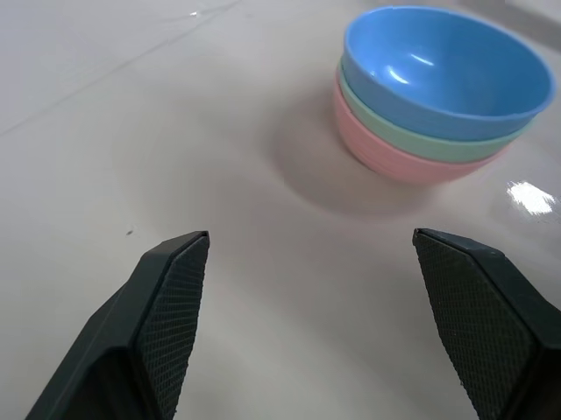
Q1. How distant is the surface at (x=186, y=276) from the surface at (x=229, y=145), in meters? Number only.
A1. 0.206

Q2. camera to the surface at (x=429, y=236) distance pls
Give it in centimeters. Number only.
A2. 9.5

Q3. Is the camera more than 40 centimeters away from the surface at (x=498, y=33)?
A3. No.

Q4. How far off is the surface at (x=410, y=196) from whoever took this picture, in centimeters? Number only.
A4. 26.6

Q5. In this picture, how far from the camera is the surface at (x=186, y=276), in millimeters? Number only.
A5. 81

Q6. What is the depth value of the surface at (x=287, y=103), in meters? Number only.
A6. 0.304

